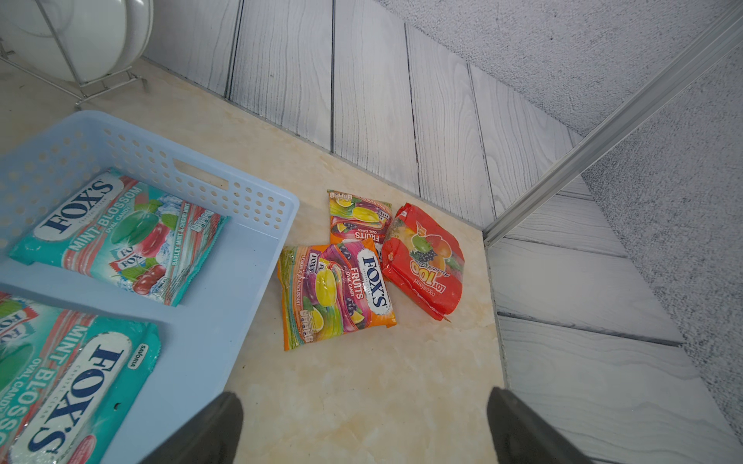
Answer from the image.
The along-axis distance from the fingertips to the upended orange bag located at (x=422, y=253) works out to 12 in.
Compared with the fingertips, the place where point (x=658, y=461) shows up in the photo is lower.
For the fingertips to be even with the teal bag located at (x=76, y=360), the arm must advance 4 in.
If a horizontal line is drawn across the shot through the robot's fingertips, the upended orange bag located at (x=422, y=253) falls above it.
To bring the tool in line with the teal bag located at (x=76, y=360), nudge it left.
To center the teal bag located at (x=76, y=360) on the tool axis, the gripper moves 10 in to the left and 4 in down.
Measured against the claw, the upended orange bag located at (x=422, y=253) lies right.
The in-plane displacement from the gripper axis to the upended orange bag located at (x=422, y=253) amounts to 3 in to the right and 4 in down.
